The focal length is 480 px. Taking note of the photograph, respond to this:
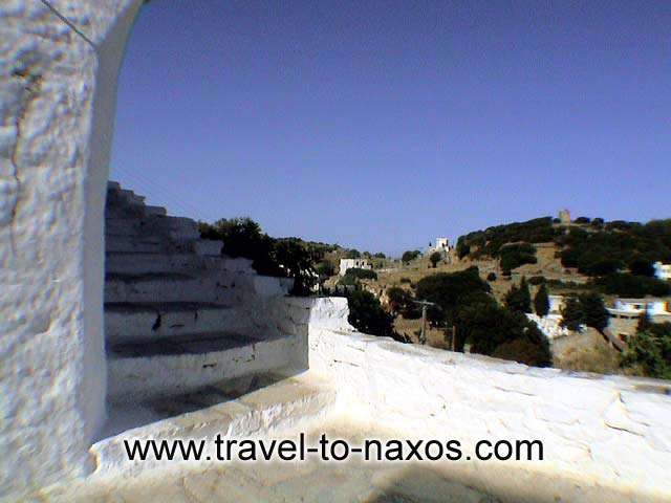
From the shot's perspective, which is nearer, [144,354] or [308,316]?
[144,354]

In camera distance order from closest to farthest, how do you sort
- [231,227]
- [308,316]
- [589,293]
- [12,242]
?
[12,242], [308,316], [231,227], [589,293]

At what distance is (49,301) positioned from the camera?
5.58 feet

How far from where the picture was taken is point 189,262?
4.26m

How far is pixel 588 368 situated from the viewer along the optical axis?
969 inches

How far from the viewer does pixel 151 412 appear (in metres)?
2.26

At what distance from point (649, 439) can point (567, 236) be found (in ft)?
239

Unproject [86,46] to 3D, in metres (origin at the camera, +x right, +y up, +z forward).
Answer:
(-0.91, 0.75, 1.74)

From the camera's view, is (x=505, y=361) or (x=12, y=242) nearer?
(x=12, y=242)

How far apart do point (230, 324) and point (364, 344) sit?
3.64 feet

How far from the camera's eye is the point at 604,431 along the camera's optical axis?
6.49 feet

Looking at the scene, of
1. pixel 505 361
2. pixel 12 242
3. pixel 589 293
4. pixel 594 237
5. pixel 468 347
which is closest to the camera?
pixel 12 242

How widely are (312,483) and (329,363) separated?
984 mm

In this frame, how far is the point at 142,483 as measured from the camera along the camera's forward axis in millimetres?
1949

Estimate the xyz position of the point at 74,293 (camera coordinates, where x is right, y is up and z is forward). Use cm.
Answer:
(-97, -16, 177)

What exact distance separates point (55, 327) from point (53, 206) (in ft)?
1.43

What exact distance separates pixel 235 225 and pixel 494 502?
803 cm

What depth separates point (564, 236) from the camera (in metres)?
68.6

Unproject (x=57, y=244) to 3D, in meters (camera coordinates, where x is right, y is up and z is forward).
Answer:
(-1.00, 0.02, 1.71)

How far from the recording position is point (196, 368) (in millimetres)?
2633

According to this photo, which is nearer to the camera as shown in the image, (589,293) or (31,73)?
(31,73)

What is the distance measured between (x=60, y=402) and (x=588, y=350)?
33996 mm

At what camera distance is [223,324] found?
11.0ft
